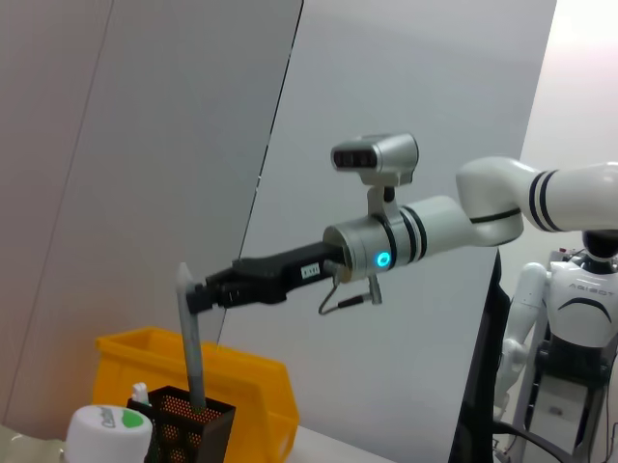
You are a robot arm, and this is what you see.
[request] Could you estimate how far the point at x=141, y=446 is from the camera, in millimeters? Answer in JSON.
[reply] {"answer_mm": 232}
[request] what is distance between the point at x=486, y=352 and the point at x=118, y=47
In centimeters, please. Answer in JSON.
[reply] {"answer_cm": 123}
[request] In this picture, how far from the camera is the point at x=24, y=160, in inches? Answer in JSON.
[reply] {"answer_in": 22}
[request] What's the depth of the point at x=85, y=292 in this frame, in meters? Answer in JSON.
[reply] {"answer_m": 0.67}
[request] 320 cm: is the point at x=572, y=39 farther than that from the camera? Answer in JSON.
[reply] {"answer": false}
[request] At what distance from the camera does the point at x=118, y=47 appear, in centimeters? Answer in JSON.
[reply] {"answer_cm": 64}
